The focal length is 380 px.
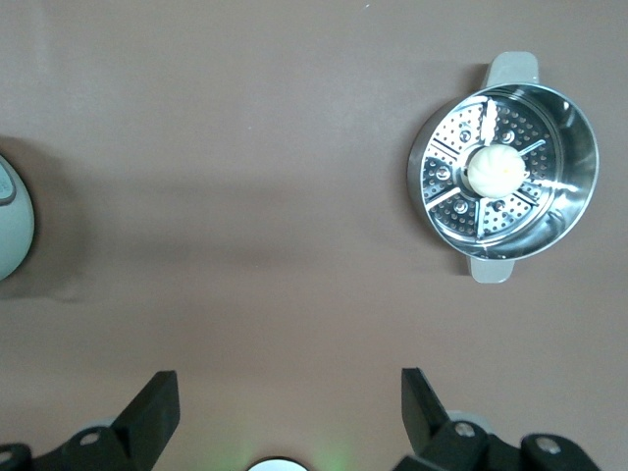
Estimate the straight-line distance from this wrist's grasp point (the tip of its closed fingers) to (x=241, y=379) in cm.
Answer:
55.3

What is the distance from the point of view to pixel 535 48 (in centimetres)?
53.6

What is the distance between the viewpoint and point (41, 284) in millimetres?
625

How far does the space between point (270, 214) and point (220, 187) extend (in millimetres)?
87

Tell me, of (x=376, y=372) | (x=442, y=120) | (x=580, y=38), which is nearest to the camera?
(x=442, y=120)

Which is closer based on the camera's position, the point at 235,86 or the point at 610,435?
the point at 235,86

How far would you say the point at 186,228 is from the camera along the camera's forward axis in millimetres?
601

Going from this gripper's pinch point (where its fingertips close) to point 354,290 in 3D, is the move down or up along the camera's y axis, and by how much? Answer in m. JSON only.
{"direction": "down", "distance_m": 0.029}

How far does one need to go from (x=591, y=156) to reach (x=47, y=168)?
2.581 feet

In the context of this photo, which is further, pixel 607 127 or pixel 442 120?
pixel 607 127

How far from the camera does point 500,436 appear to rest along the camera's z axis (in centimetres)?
69.6

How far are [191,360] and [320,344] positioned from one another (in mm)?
226

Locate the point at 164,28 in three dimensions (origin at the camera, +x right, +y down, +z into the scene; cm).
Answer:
(-21.4, -29.4, 53.0)

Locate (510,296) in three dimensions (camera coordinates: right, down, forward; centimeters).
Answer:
(32.4, 10.0, 62.9)

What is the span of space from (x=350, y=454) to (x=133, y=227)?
0.563 metres

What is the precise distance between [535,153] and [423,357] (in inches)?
14.80

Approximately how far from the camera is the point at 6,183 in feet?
1.692

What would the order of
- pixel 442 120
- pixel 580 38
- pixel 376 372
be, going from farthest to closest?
pixel 376 372 > pixel 580 38 > pixel 442 120

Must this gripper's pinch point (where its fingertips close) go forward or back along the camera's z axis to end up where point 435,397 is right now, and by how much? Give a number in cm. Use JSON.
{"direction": "back", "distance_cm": 4.0}

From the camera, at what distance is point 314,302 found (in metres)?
0.632

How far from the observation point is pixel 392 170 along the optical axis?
579 mm

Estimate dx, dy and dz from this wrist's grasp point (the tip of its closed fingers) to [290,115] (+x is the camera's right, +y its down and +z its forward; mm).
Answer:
(-27, -239, 395)

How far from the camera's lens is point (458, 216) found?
1.965 ft

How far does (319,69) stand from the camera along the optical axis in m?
0.543

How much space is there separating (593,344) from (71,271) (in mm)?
892

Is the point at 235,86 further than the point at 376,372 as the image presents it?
No

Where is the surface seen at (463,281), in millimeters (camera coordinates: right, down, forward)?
(242, 72, 623)
